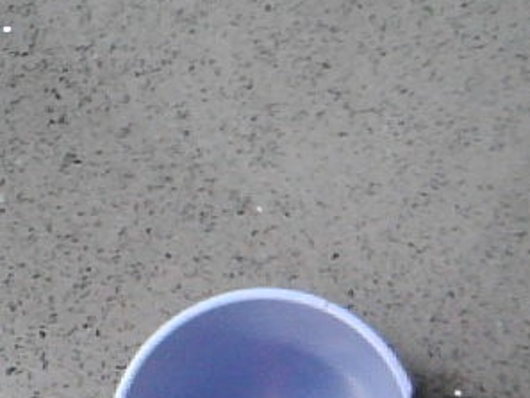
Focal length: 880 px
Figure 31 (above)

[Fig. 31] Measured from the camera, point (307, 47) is 383 mm away.
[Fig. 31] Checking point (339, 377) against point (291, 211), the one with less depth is point (339, 377).
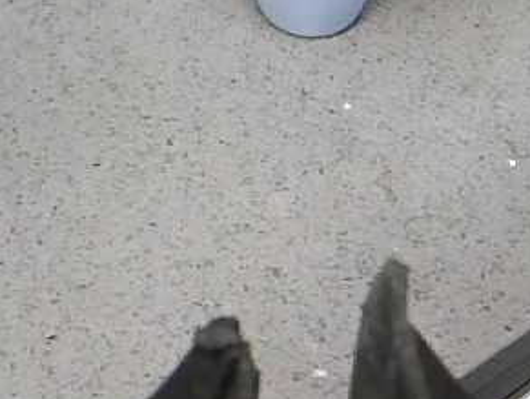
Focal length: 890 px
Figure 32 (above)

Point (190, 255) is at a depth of 370 mm.
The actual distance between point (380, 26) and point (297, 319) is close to 173 mm.
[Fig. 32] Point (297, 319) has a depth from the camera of 354 mm.
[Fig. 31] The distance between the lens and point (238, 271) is 344 mm.
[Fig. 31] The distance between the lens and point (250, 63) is 382 mm.
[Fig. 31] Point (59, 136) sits 373 mm from the camera.
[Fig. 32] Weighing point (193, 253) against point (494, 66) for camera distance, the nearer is point (193, 253).
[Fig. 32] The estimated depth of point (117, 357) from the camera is 344 mm.
